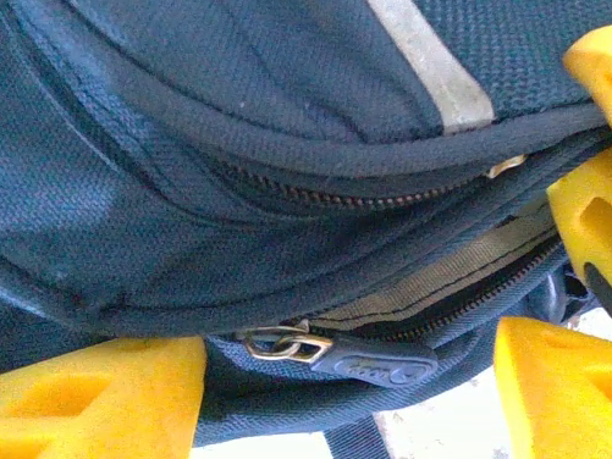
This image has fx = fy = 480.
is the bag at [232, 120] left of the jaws Yes
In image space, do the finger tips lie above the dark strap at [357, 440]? Yes
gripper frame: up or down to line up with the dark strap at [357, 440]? Down
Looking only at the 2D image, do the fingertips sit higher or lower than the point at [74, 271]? Lower
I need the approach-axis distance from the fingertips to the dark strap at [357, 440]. ~7.3 cm
